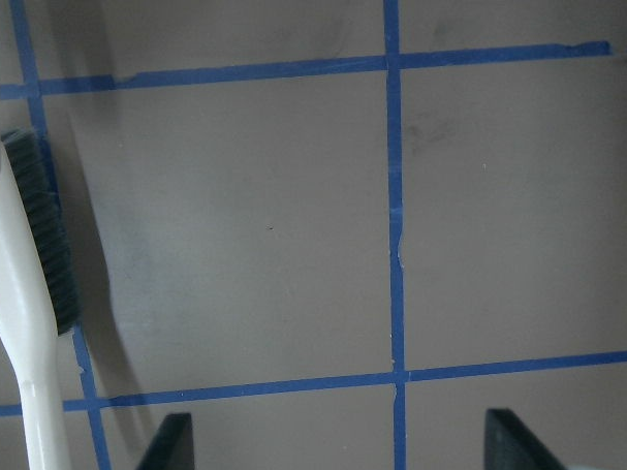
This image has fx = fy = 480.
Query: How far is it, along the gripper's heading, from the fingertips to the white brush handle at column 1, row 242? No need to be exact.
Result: roughly 14 cm
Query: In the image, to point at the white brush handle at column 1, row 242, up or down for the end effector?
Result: up
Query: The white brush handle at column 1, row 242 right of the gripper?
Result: nope
